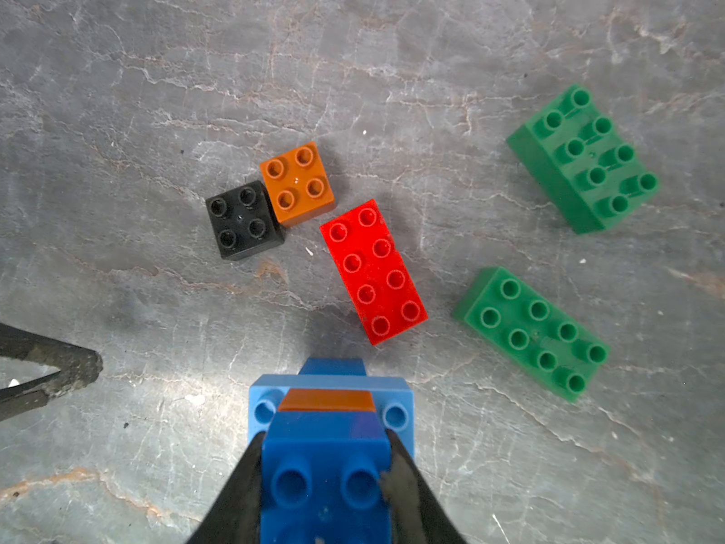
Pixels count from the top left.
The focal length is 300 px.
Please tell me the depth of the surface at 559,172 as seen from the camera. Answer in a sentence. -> From where the picture was taken, the surface at 559,172 is about 16.6 centimeters away.
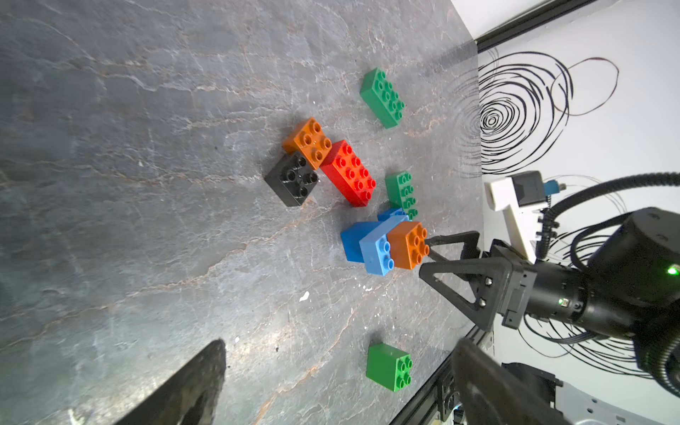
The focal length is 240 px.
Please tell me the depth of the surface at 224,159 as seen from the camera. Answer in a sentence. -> From where the picture was taken, the surface at 224,159 is about 17.3 centimeters away.
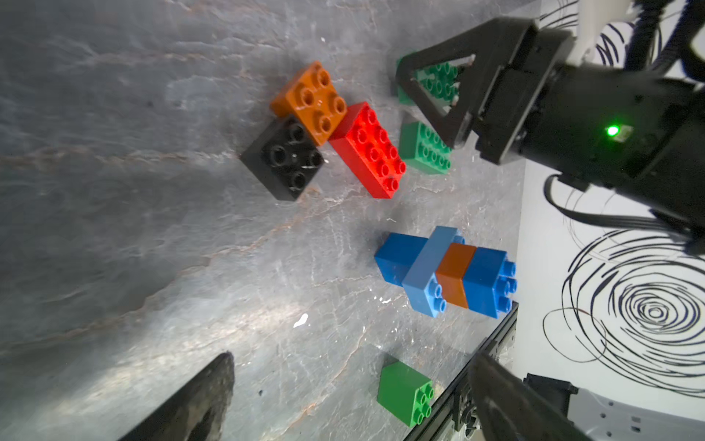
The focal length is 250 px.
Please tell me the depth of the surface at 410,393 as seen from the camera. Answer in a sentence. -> From where the picture was taken, the surface at 410,393 is about 22.0 centimeters away.
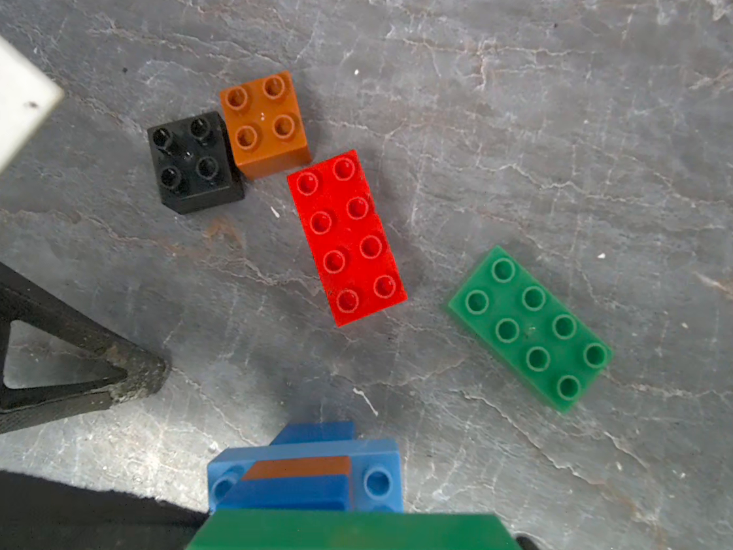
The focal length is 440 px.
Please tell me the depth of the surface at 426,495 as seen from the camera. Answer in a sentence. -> From where the picture was taken, the surface at 426,495 is about 19.3 centimeters away.
